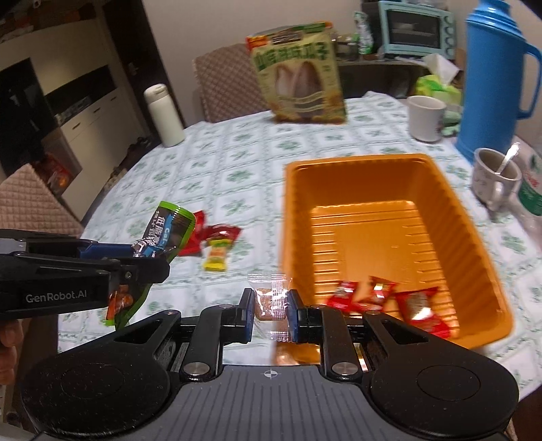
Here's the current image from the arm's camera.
How far does pixel (x=280, y=112) lie from the point of view of this shot in cm? Digits only.
58.3
How far into the scene is pixel (x=238, y=282), counting from the camera in cm? Digits only.
30.7
In this picture, how far from the camera is pixel (x=64, y=282) in cm? Digits only.
7.7
Which has the larger distance to the camera, pixel (x=161, y=256) or pixel (x=412, y=218)?
pixel (x=412, y=218)
how far away is pixel (x=94, y=73) from the camera in this shot
Measure in cm. Digits only.
185.9
